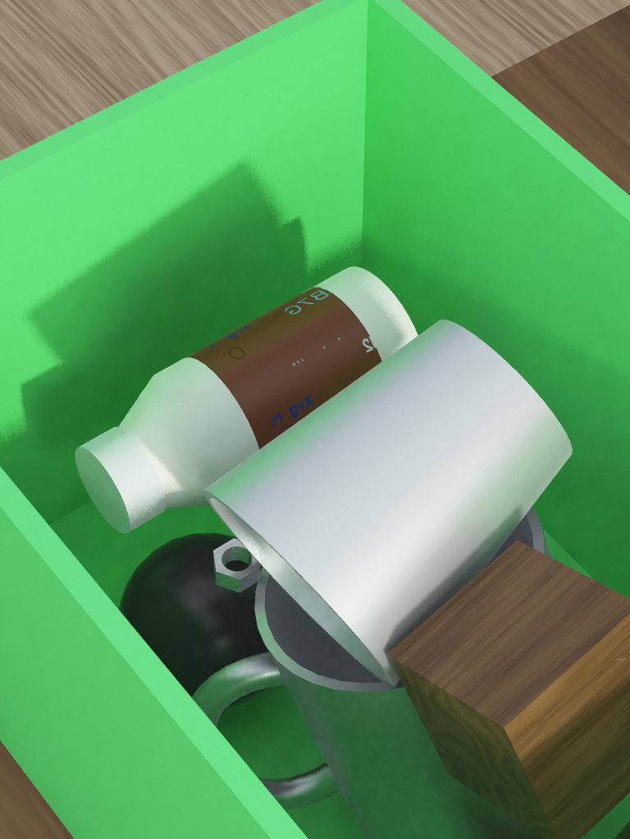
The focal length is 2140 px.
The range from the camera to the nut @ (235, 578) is 24.0 inches.
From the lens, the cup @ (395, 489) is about 21.7 inches away.
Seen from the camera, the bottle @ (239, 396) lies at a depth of 25.3 inches.
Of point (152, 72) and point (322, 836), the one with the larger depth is point (152, 72).
